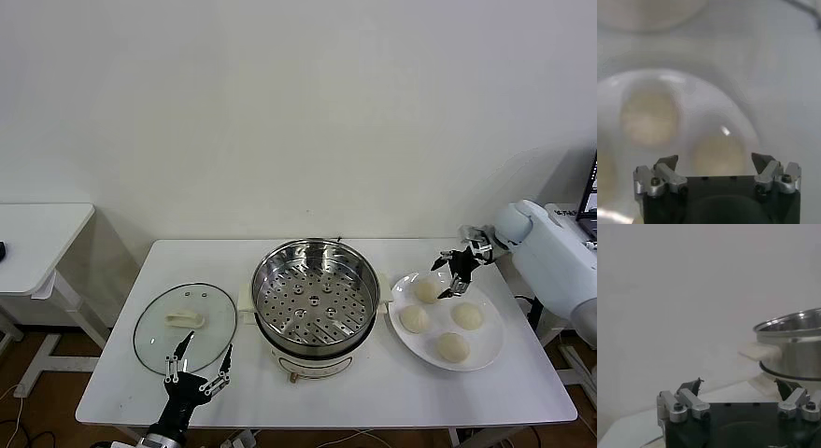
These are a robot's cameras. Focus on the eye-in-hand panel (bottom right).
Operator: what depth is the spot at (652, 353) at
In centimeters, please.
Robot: approx. 67.8 cm
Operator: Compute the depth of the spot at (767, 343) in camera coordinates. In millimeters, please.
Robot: approx. 307 mm
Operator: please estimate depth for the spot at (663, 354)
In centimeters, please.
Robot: approx. 68.2 cm
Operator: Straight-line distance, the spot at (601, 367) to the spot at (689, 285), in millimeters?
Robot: approx. 381 mm
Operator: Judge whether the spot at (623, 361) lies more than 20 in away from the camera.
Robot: yep
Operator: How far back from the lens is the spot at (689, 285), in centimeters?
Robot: approx. 66.3 cm
